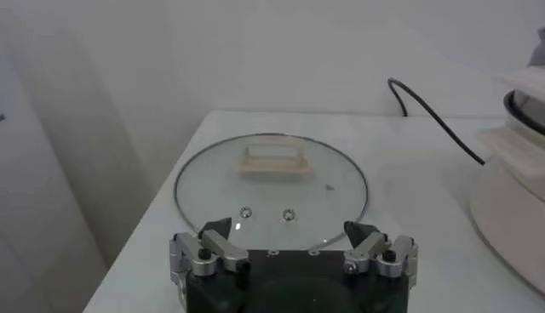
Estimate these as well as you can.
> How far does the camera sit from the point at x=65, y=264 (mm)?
627 mm
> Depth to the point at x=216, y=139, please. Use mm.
530 mm
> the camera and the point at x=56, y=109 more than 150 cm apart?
Nope
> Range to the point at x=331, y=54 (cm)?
57.8 cm
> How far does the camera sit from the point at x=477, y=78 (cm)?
58.8 cm
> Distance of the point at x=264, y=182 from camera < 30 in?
Yep
